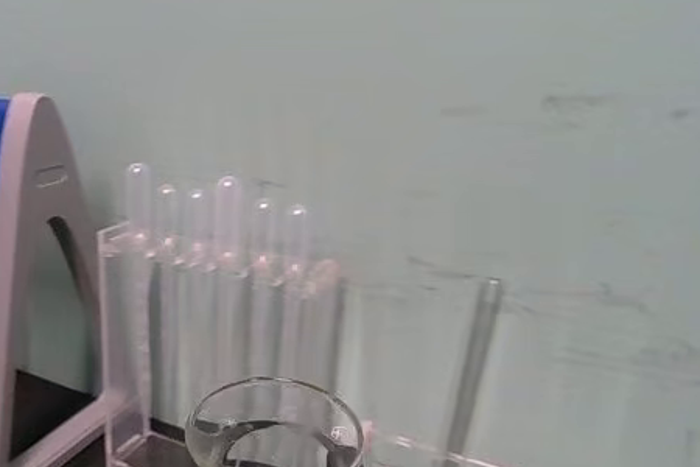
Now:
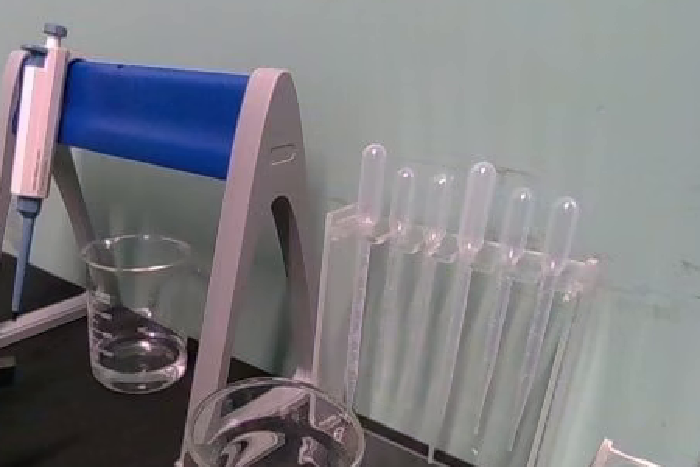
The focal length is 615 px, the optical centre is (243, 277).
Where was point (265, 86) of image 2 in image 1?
[25, 109]
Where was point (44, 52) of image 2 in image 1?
out of view
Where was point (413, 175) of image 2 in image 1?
[172, 190]
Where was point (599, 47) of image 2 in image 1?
[322, 71]
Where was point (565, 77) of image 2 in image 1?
[299, 97]
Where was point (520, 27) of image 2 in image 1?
[259, 53]
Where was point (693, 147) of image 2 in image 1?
[401, 157]
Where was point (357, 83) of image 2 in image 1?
[129, 105]
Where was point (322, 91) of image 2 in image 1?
[100, 113]
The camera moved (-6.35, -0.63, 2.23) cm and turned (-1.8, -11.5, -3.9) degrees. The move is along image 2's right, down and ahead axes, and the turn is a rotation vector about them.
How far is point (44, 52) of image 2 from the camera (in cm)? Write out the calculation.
Match in image 1: out of view, so can't triangulate
Depth ≈ 47.0 cm
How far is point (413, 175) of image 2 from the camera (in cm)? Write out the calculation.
Match in image 1: (172, 190)
Lens distortion: small
Without the rotation = (172, 190) rotated by (1.8, 11.5, 3.9) degrees = (303, 170)
Shift in x = 303 - 413 = -110 px
Pixels from centre = 303 - 243 = 60 px
Depth = (focal length * move right - pixels from centre * move ahead) / shift = (615 * (-6.35) - 60 * 2.23) / (-110) = (-3905.25 - 133.8) / (-110) = -4039.05 / (-110) = 36.7 cm
